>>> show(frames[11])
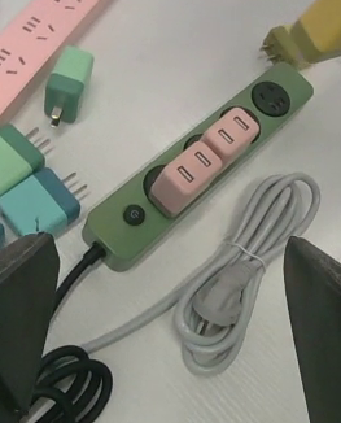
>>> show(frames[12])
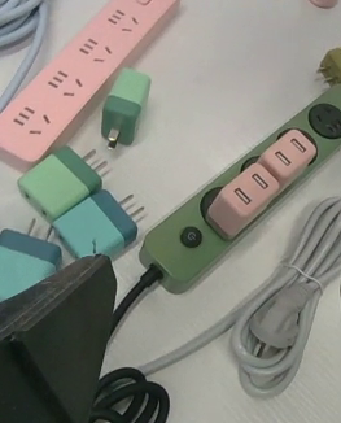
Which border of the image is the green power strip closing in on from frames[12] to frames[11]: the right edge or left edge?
left edge
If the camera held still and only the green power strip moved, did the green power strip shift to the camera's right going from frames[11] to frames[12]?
yes
